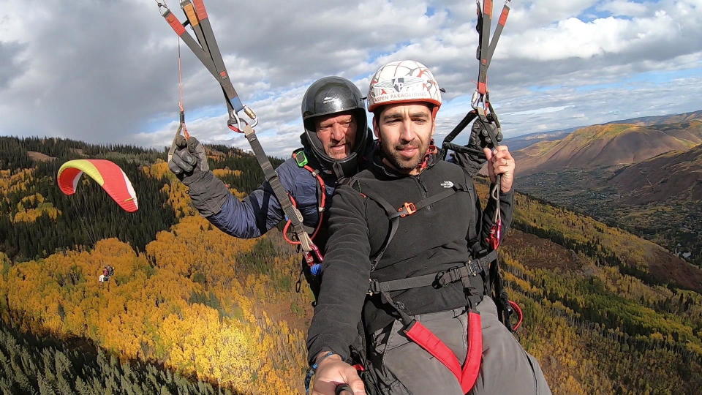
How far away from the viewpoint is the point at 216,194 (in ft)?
10.4

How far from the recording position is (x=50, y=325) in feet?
20.2

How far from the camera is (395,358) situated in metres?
2.35

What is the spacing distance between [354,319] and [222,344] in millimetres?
4770

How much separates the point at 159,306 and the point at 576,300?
30.2 ft

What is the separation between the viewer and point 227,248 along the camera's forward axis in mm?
9328

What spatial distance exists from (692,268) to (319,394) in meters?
19.9

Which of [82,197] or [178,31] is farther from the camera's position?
[82,197]

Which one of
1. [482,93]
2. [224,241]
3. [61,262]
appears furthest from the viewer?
[224,241]

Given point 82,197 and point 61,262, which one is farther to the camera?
point 82,197

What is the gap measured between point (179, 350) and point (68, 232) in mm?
4961

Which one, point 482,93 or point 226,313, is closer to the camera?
point 482,93

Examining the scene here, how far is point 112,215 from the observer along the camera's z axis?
985 cm

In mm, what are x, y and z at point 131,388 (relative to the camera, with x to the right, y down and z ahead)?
(-2525, 2205, 4578)

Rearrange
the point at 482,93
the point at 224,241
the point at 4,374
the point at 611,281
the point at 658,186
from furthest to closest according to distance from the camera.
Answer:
the point at 658,186
the point at 611,281
the point at 224,241
the point at 4,374
the point at 482,93

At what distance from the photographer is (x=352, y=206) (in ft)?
8.50

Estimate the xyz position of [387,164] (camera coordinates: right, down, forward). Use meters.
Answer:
(0.26, -0.23, 2.80)

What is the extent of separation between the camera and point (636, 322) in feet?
28.2

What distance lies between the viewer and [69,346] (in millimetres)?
5871

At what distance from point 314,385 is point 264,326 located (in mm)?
5444

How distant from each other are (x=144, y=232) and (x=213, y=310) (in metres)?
3.65

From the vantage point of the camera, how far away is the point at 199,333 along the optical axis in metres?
6.28

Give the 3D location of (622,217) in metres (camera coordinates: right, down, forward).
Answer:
(40.04, 2.96, 58.53)
